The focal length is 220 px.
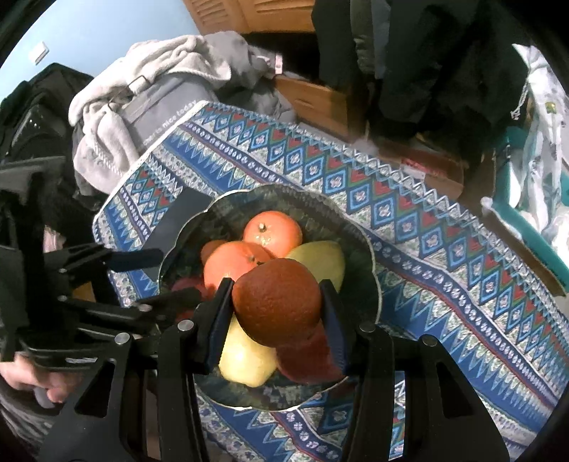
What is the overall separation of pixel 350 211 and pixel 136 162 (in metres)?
0.449

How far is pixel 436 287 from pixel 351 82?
0.462m

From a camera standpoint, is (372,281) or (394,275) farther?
(394,275)

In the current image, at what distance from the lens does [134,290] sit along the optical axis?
27.8 cm

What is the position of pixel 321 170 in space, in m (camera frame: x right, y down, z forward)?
(0.062, -0.080, 0.282)

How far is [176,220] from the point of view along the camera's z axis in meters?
0.324

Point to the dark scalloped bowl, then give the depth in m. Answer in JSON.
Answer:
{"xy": [370, 281], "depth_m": 0.178}

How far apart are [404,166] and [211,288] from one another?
21.83 inches

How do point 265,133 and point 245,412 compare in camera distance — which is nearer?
point 245,412

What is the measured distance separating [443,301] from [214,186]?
0.350m

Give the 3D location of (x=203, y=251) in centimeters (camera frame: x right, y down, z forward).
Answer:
(-8.6, 2.6, 25.1)

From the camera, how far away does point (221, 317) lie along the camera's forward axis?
0.088m

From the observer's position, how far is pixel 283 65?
69.2 centimetres

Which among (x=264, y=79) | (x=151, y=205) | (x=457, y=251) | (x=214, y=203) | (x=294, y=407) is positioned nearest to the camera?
(x=294, y=407)

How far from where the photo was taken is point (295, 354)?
0.134 m

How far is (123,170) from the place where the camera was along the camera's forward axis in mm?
396

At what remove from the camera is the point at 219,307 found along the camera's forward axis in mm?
90

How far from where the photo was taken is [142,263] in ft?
0.585
